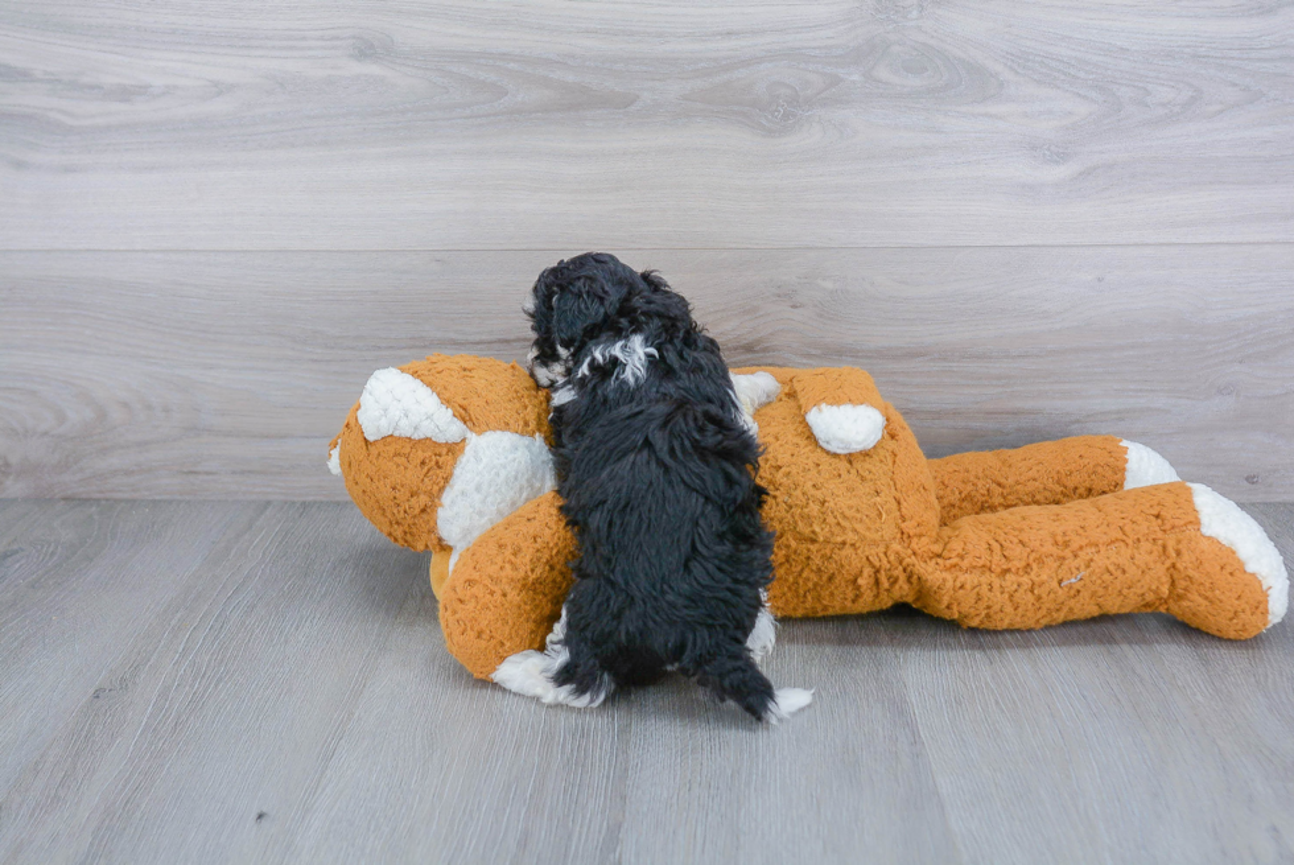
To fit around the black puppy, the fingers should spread 126 mm.
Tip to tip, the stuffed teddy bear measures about 669 mm.
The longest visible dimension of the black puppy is 274 mm.
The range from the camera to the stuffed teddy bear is 882 mm.
